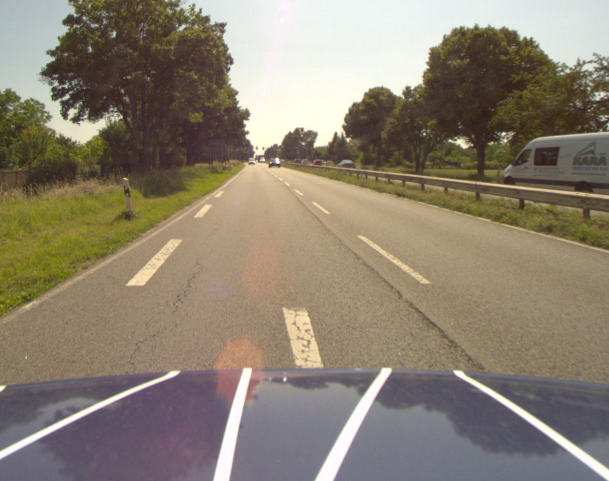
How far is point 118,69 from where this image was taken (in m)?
18.2

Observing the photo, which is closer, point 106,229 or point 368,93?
point 106,229

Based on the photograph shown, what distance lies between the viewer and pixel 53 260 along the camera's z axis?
6646 mm

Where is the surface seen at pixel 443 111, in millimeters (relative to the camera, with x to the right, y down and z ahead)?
(11609, -10977, 35513)

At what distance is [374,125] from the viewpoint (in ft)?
242

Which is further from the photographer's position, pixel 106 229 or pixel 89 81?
pixel 89 81

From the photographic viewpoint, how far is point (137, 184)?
18.0 m

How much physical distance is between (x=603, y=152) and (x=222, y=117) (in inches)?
1333

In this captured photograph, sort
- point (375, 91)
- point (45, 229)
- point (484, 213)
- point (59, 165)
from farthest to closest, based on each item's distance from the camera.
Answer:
point (375, 91) > point (59, 165) > point (484, 213) > point (45, 229)

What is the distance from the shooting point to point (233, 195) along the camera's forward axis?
18302mm

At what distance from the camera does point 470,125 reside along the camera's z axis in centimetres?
3821

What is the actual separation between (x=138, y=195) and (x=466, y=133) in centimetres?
3449

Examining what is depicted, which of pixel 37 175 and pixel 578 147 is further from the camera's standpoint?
pixel 37 175

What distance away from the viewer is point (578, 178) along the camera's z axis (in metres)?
16.7

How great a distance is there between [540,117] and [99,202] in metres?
28.6

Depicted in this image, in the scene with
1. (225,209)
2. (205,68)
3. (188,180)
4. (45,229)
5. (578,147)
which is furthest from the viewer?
(188,180)

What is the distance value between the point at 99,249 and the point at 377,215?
7.43 meters

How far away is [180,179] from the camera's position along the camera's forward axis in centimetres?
2361

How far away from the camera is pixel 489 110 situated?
3590 cm

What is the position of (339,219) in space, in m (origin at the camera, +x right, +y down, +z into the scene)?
(0.85, -0.59, 11.20)

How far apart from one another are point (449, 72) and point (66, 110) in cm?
3272

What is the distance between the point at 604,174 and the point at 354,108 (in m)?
62.2

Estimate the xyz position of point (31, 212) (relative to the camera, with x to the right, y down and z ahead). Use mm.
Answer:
(-6864, -643, 9525)
